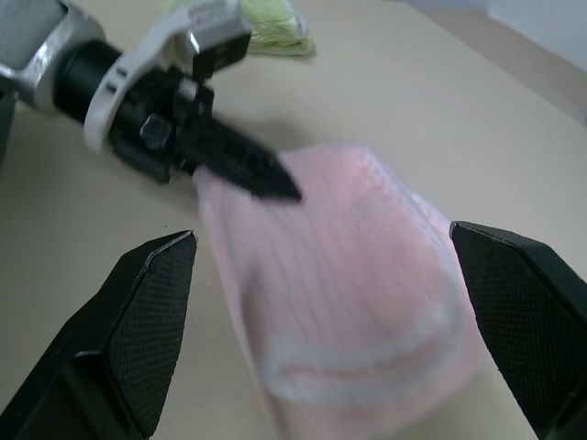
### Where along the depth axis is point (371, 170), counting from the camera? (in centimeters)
24.9 centimeters

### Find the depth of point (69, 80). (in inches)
7.5 inches

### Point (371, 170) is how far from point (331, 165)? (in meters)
0.028 meters

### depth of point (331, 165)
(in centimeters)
24.8 centimeters

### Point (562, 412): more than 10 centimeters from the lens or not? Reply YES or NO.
NO

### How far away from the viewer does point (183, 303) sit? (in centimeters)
9.1 centimeters

